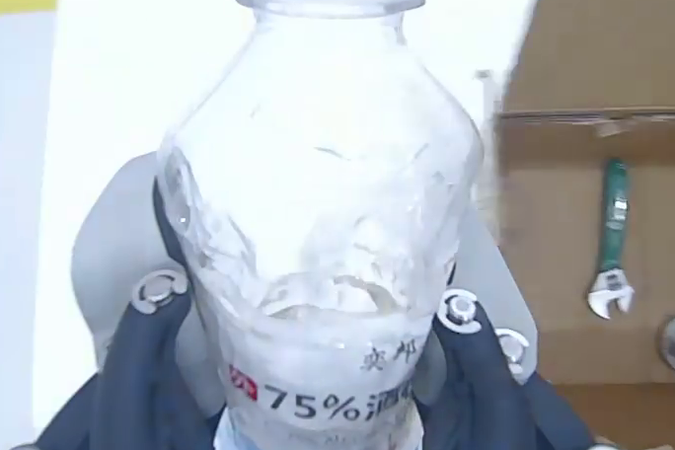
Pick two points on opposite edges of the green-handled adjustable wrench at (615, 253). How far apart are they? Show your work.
True size: about 14.7 cm
Endpoints: (607, 318), (627, 169)
Apparent size = sqrt((627 - 607)^2 + (318 - 169)^2) = 150 px
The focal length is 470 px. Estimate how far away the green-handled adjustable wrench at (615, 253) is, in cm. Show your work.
Depth = focal length * true size / apparent size = 470 * 14.7 / 150 = 46.1 cm
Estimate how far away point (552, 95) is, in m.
0.301
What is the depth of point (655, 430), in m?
0.337
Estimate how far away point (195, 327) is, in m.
0.091
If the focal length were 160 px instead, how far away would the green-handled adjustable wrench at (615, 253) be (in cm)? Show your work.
Depth = focal length * true size / apparent size = 160 * 14.7 / 150 = 15.7 cm
